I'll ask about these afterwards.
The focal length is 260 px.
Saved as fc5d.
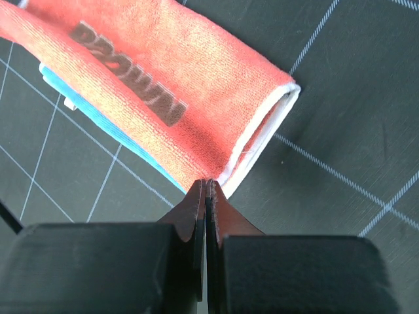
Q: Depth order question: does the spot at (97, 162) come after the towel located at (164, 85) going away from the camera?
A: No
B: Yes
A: B: Yes
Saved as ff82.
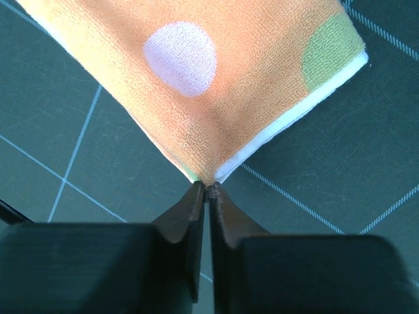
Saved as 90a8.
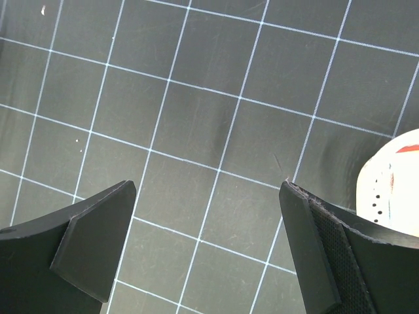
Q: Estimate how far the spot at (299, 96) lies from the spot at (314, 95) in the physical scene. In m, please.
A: 0.020 m.
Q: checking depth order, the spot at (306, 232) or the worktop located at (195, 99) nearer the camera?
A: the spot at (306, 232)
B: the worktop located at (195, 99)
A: A: the spot at (306, 232)
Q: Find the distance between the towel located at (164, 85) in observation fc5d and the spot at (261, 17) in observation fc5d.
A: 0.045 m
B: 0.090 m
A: B: 0.090 m
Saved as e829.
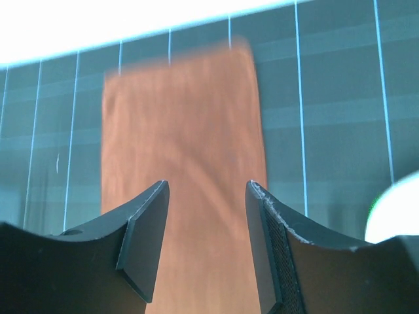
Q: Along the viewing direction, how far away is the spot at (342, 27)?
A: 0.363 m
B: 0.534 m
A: A: 0.363 m
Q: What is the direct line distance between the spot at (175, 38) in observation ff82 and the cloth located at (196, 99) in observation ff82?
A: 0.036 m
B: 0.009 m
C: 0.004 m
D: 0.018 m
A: A: 0.036 m
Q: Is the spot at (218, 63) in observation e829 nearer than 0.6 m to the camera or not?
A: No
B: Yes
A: B: Yes
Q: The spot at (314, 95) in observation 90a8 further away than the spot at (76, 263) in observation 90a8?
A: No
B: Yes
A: B: Yes
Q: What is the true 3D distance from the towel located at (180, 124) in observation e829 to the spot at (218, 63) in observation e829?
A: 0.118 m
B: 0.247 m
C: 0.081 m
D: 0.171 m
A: A: 0.118 m
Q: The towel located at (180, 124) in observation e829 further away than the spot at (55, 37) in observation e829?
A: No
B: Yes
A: A: No
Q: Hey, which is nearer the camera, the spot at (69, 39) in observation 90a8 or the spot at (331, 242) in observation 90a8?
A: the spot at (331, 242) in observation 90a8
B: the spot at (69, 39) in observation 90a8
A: A: the spot at (331, 242) in observation 90a8
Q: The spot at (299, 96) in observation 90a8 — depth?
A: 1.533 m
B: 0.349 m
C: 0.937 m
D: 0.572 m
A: B: 0.349 m
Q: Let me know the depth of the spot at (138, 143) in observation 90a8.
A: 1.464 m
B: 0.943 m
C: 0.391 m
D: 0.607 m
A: C: 0.391 m
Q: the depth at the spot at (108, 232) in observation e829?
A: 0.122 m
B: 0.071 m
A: B: 0.071 m
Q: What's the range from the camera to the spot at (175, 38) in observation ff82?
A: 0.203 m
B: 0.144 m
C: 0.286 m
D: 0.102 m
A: B: 0.144 m
